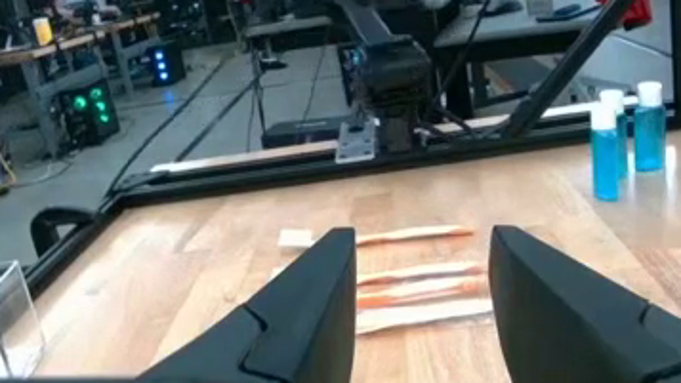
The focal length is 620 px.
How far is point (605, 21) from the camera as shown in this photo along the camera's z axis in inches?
27.31

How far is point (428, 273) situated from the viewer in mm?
512

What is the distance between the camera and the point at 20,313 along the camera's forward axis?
48.4cm

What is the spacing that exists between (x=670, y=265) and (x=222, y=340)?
1.564 ft

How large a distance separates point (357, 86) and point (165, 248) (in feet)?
0.98

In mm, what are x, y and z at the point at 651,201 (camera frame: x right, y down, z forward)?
(292, 9, 570)

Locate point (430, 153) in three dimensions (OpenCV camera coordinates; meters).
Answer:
(0.111, -0.048, 0.756)

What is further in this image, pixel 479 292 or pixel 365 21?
pixel 365 21

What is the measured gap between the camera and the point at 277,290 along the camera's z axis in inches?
3.17

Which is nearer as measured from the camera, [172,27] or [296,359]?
[296,359]

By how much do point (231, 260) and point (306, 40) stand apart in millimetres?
868

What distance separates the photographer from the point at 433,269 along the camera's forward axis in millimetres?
517

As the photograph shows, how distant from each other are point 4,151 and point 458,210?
4.60m

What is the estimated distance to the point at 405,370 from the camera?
0.41 metres

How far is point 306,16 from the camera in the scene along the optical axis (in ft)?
4.55

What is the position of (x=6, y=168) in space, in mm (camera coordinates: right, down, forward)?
(-2236, -160, 4202)

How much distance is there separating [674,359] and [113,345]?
1.634ft

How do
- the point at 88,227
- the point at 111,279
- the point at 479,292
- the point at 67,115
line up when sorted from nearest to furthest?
the point at 479,292
the point at 111,279
the point at 88,227
the point at 67,115

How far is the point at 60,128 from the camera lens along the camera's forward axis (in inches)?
183.23

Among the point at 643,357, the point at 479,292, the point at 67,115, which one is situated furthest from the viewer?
the point at 67,115

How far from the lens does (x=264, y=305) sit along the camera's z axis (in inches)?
2.99

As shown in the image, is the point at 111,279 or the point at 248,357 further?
the point at 111,279

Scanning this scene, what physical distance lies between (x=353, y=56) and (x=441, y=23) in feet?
2.02
